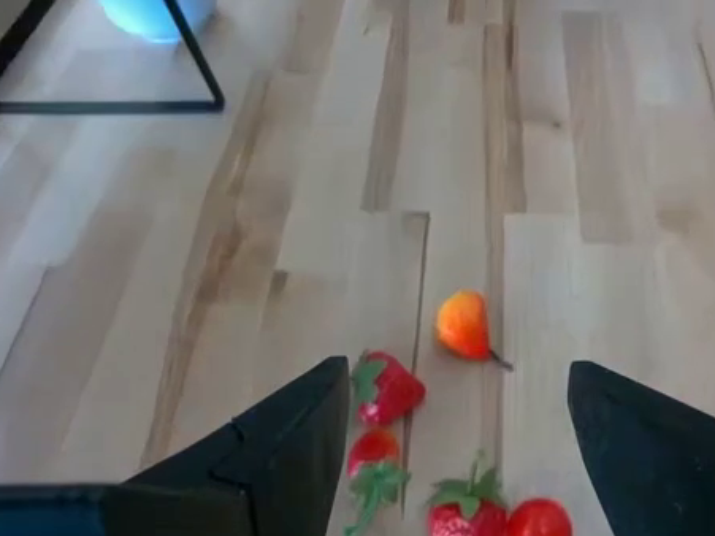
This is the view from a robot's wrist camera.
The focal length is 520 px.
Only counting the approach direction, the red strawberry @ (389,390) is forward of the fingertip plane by 10 cm.
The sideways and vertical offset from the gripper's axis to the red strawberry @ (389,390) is 2 cm to the left and 6 cm down.
